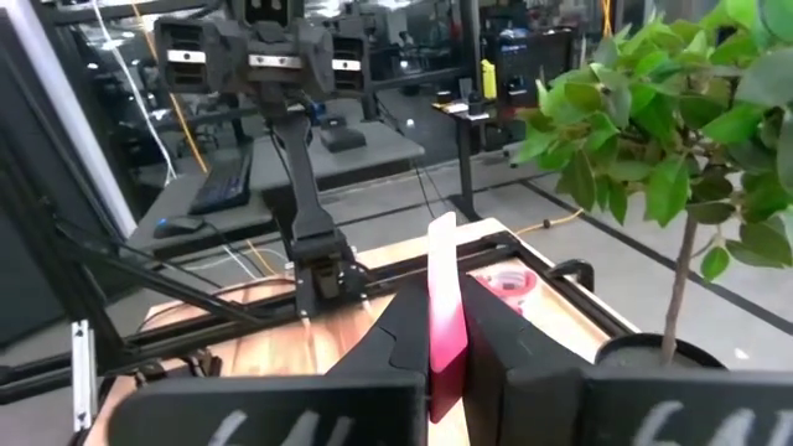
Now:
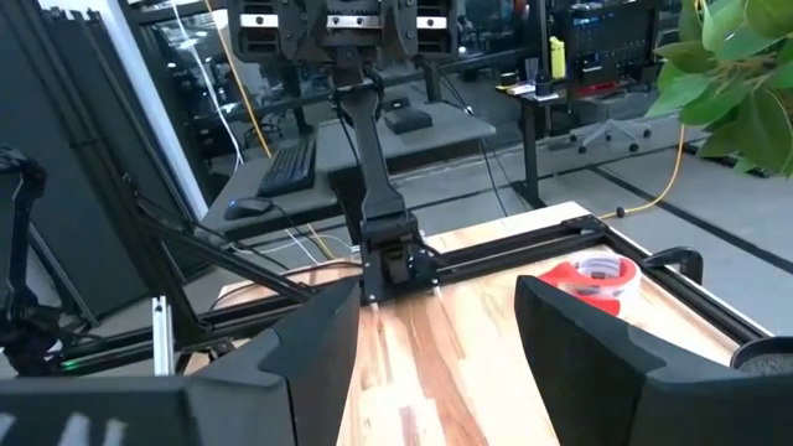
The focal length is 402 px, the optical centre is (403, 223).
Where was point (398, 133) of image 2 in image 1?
[333, 151]
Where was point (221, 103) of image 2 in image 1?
[150, 110]
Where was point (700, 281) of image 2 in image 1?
[592, 289]
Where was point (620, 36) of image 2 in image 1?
[542, 63]
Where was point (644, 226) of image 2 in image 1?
[566, 236]
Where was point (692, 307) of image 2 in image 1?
[583, 313]
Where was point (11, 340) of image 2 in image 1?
out of view
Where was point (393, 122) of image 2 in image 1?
[328, 140]
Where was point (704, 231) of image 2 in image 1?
[616, 240]
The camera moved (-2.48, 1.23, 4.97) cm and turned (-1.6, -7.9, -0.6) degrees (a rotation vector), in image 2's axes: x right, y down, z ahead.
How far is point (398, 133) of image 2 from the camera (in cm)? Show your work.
In image 1: (333, 151)
Lens distortion: small
Without the rotation = (333, 151) rotated by (1.6, 7.9, 0.6) degrees = (390, 140)
Parallax in x = 390 - 398 = -8 px, too small to triangulate
Estimated depth ~ 116.6 cm
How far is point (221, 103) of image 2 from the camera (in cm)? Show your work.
In image 1: (150, 110)
Lens distortion: small
Without the rotation = (150, 110) rotated by (1.6, 7.9, 0.6) degrees = (221, 104)
Parallax in y = 104 - 103 = 1 px, too small to triangulate
Estimated depth ~ 348.9 cm
